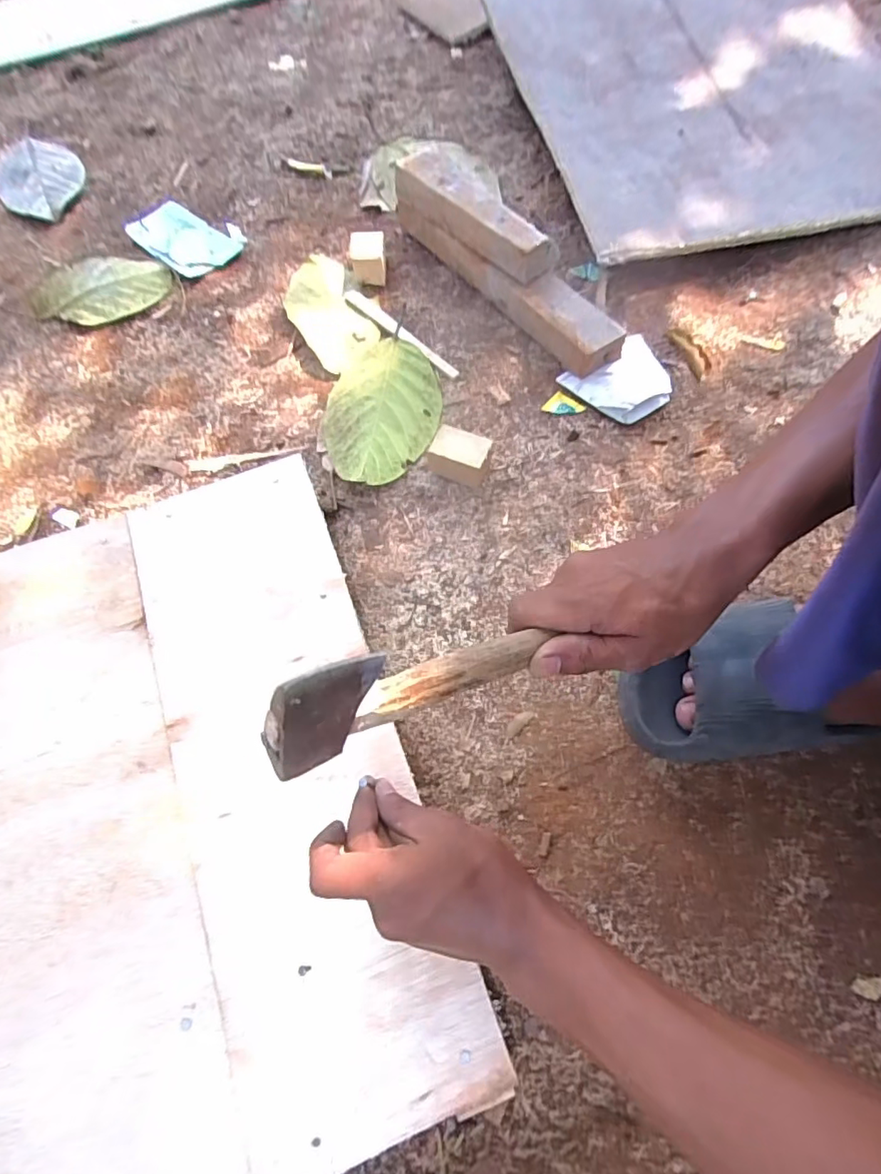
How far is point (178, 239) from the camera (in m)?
0.712
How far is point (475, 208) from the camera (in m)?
0.616
